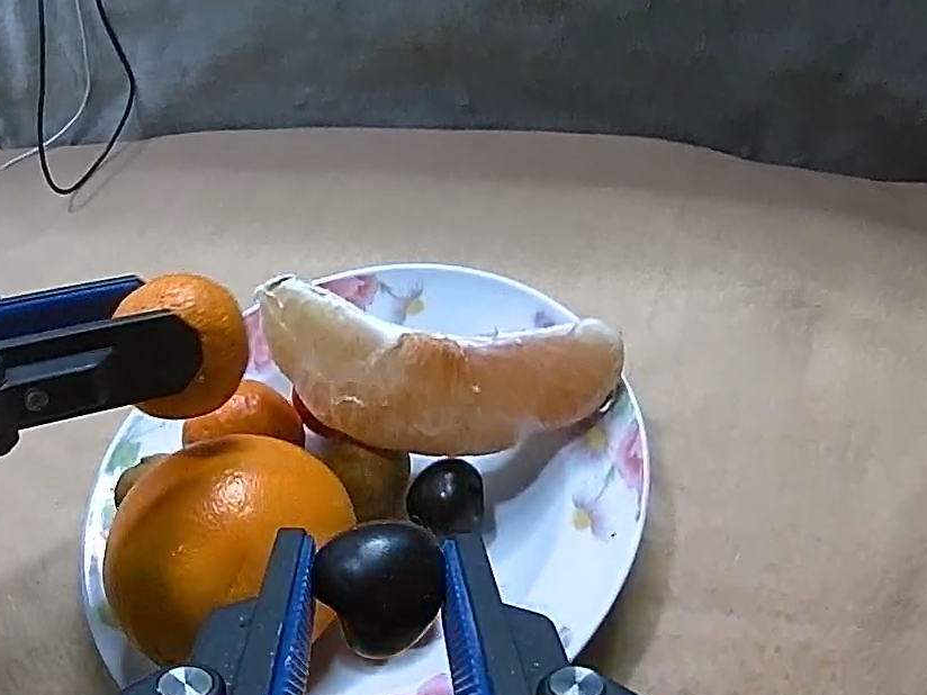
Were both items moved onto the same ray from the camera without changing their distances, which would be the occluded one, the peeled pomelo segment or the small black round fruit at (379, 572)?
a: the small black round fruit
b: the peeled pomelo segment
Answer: b
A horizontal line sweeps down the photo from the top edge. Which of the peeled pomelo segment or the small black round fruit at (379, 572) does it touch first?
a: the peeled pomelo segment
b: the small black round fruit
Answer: a
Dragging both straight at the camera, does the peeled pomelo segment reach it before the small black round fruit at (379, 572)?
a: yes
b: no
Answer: b
